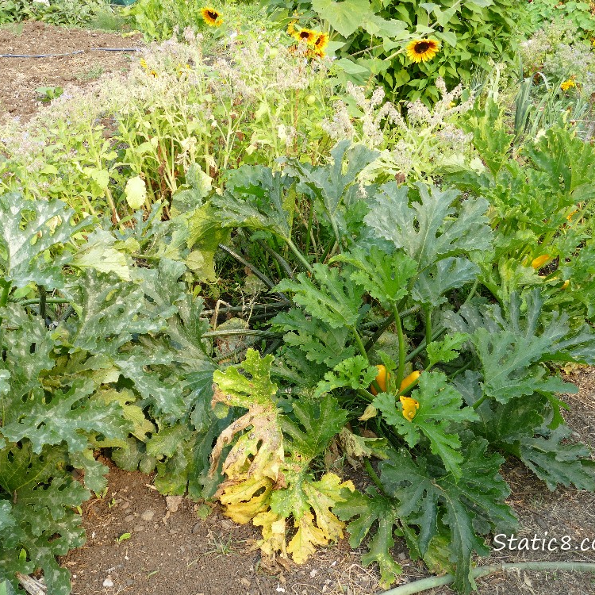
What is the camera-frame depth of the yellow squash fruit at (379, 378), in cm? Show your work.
Edge pixels: (383, 365), (376, 396)
True span across the view ≈ 11.4 cm
Apparent span = √((383 - 376)² + (396 - 365)²) = 32 px
Focal length ≈ 600 px
Distance from the camera = focal length · true span / apparent span = 600 · 11.4 / 32 = 213.8 cm
